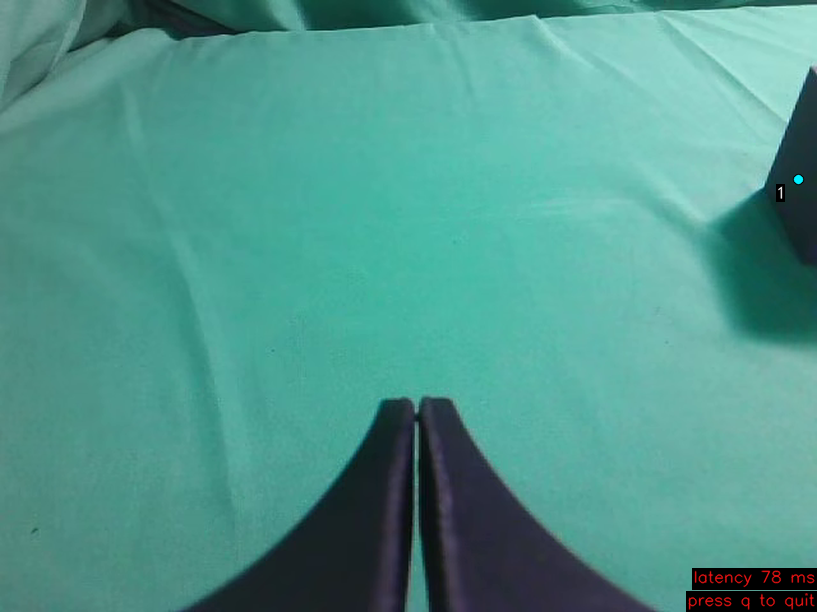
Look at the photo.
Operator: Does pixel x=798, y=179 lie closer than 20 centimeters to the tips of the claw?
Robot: no
